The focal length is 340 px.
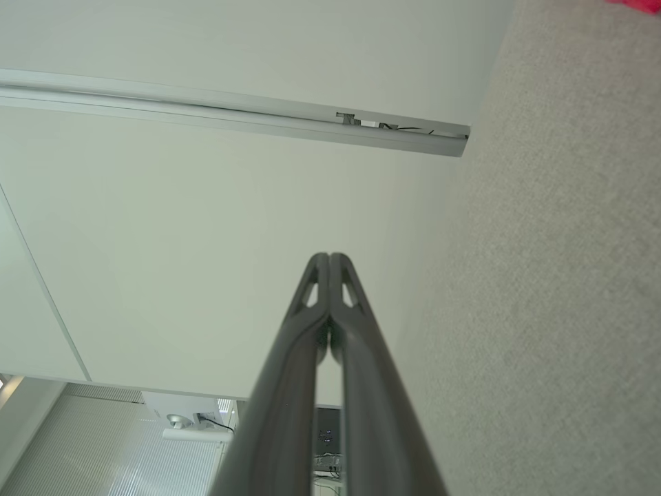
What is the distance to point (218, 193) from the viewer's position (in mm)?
739

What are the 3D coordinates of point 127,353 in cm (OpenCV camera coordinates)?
(-66.0, 34.3, 109.8)

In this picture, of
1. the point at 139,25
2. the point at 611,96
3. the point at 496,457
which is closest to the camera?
the point at 611,96

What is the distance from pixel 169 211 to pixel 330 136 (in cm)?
40.3

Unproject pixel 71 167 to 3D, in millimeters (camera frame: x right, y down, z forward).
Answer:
(-551, -171, 707)

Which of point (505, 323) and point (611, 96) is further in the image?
point (505, 323)

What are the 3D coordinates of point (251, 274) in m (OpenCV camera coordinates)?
(-0.204, 0.066, 0.877)

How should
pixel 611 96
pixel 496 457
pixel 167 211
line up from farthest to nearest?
pixel 167 211, pixel 496 457, pixel 611 96

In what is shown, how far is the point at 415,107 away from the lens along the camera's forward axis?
0.625m

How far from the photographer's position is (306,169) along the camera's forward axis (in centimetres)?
70.0

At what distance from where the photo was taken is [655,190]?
0.474ft

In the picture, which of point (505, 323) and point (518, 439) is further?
point (505, 323)

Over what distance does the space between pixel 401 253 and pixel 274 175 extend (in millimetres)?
357

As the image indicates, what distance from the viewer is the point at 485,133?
32.7 cm

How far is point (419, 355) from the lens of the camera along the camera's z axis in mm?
425

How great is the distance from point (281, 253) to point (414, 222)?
12.88 inches

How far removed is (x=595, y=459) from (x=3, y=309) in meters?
1.348

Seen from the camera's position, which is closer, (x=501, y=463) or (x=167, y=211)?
(x=501, y=463)

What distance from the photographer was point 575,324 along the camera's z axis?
18.3 cm

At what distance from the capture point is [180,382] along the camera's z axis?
1189mm

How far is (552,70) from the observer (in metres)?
0.224

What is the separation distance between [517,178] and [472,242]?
0.255 feet

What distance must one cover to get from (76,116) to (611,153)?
822 millimetres
